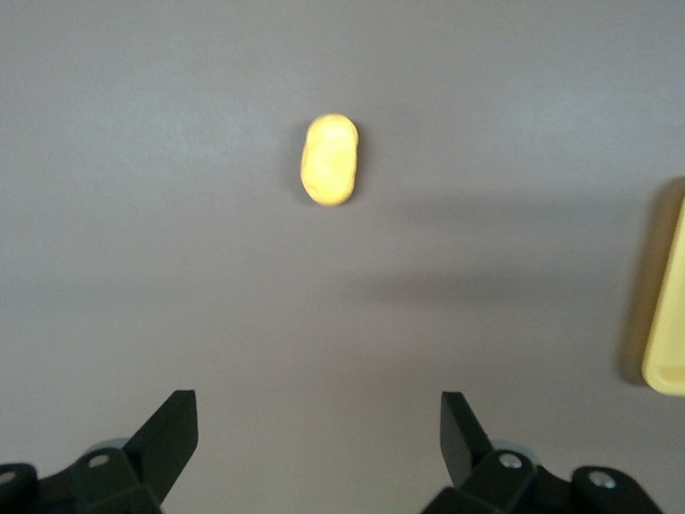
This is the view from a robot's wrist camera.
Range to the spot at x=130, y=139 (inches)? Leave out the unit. 18.4
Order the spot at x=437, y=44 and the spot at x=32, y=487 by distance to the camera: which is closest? spot at x=32, y=487
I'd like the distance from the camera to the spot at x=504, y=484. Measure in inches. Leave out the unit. 3.8
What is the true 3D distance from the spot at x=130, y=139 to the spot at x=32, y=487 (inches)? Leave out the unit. 17.8
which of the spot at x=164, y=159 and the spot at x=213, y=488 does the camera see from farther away spot at x=213, y=488
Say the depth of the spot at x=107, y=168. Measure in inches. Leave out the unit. 18.7
